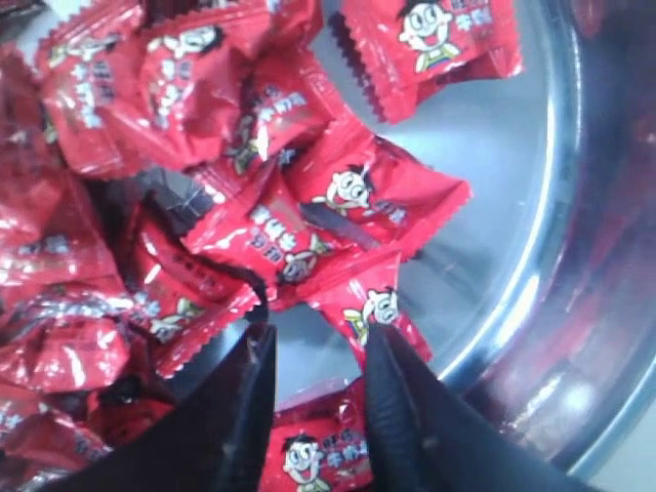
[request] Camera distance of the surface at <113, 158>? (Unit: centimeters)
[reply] 10.6 cm or so.
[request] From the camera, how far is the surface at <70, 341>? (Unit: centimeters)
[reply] It's roughly 12.1 cm from the lens.
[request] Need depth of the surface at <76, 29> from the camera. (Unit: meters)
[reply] About 0.112 m.
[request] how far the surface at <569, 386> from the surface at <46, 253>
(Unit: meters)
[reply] 0.133 m
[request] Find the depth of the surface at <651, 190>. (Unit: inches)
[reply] I'd estimate 5.0 in.
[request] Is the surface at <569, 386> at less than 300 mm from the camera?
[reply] Yes.
